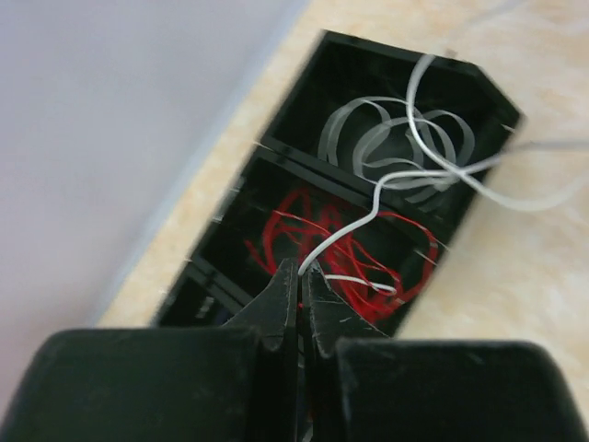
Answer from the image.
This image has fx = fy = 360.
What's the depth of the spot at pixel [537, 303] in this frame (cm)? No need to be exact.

Approx. 27 cm.

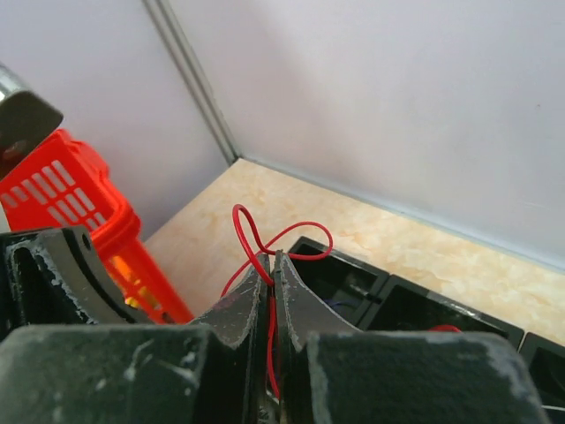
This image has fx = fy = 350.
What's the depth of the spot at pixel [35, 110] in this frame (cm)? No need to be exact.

Approx. 13 cm.

